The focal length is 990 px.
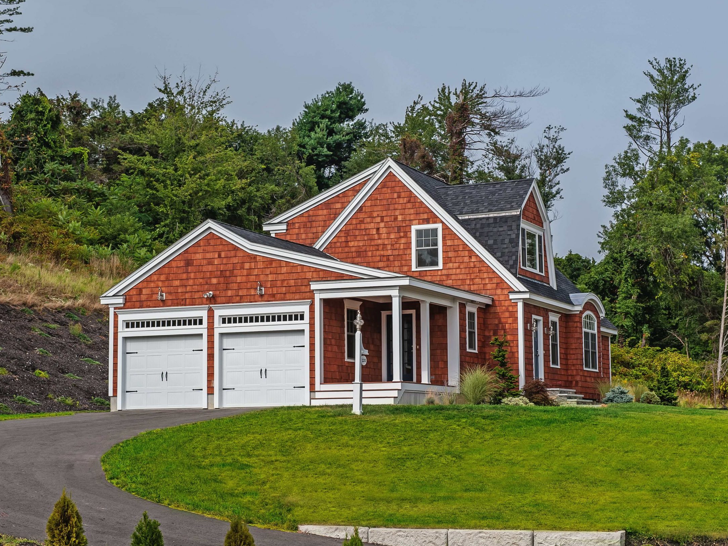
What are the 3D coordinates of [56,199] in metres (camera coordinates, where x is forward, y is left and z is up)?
(50.83, 15.76, 3.75)

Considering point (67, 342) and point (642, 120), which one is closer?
point (67, 342)

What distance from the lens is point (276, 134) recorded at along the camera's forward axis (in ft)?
217

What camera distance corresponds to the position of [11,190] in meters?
47.0

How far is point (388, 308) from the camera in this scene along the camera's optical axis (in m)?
29.2

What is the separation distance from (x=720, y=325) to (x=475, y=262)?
2606cm

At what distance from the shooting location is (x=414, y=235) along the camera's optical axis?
30.7m

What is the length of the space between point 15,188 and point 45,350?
1716 cm

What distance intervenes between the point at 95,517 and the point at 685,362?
32354mm

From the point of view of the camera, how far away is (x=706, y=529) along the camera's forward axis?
496 inches

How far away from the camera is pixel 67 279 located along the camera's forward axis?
40.6 metres

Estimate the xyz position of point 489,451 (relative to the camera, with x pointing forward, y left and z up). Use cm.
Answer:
(1807, -227, -324)

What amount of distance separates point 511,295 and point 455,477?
1378 cm

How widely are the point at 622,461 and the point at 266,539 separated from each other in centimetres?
709

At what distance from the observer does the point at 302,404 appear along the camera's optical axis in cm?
2552

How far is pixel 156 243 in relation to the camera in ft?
162

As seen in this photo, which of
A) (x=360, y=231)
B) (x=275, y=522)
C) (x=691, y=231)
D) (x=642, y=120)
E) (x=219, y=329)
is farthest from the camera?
(x=642, y=120)

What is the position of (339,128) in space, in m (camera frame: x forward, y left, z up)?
(65.76, 1.65, 9.55)

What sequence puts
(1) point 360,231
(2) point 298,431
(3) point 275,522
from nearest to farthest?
(3) point 275,522 < (2) point 298,431 < (1) point 360,231

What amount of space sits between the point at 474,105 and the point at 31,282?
26.6 metres

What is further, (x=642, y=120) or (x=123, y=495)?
(x=642, y=120)

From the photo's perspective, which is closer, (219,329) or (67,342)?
(219,329)

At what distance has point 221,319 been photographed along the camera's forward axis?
1051 inches
